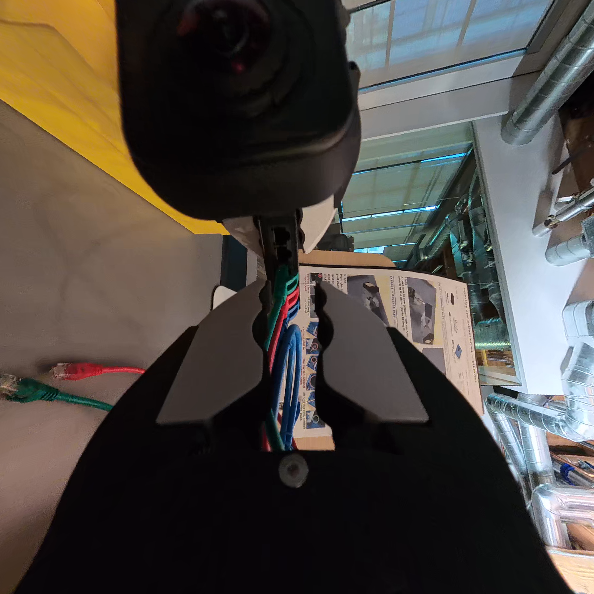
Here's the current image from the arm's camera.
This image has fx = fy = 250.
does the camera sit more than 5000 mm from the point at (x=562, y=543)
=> no
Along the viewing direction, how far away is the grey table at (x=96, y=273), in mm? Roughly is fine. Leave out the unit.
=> 260
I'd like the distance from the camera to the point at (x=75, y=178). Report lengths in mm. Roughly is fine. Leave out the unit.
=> 245
